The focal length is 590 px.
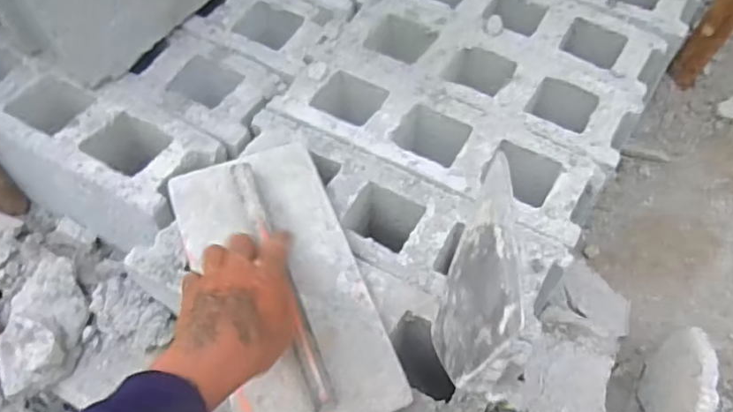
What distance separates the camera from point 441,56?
760 mm

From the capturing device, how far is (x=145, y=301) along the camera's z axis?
65.4 cm

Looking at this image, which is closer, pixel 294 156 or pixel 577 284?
pixel 294 156

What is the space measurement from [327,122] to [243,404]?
1.104ft

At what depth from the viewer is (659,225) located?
0.84 metres

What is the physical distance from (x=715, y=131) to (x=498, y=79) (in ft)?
1.36

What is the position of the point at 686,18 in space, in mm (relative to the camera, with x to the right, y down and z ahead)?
(440, -256, 805)

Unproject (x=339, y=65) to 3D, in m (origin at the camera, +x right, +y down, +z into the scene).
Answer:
(-0.032, -0.174, 0.756)

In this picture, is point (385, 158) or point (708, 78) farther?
point (708, 78)

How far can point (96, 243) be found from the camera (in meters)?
0.79

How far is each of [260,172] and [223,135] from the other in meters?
0.10

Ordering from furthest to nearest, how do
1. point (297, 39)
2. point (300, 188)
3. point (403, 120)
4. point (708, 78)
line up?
point (708, 78), point (297, 39), point (403, 120), point (300, 188)

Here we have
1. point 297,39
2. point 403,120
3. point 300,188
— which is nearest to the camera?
point 300,188

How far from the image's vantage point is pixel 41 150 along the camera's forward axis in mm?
676

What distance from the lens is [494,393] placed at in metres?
0.41

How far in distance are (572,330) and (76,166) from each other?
60.2 cm

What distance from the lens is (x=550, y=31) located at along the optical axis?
77.9 centimetres

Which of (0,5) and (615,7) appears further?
(615,7)

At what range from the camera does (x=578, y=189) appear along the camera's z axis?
65.3 cm

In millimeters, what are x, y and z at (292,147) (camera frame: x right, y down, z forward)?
(-79, -63, 659)

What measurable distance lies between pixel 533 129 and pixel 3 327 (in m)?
0.64

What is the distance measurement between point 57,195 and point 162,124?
0.527ft

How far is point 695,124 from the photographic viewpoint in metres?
0.92
